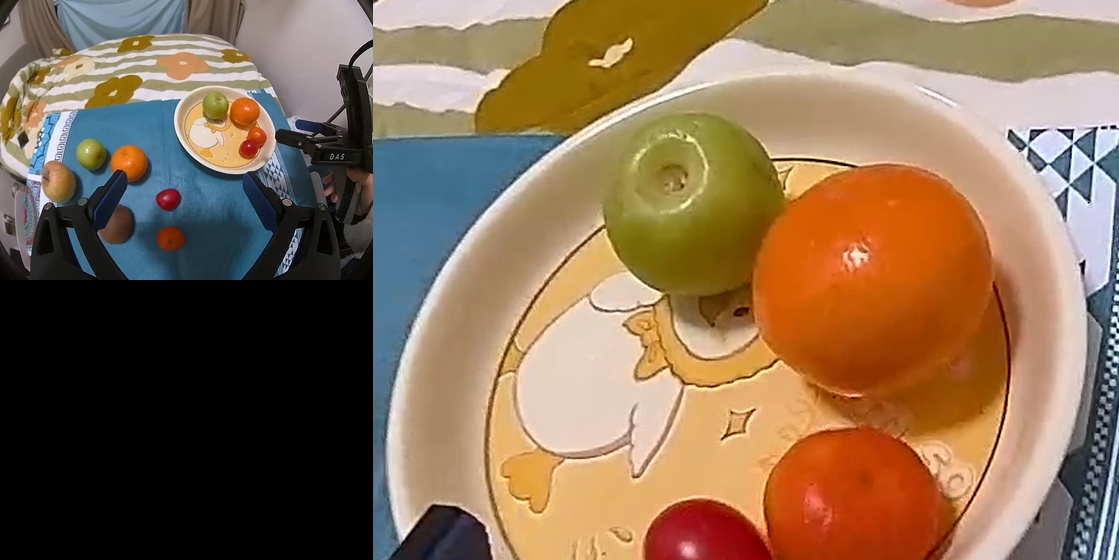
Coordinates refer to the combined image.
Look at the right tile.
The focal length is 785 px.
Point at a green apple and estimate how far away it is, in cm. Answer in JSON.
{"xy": [691, 203], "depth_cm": 20.6}
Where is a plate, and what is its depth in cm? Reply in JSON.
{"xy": [452, 319], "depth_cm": 23.6}
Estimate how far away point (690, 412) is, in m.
0.221
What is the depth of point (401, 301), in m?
0.295
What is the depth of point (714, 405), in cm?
21.9
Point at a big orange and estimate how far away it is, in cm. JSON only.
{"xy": [875, 275], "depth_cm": 17.2}
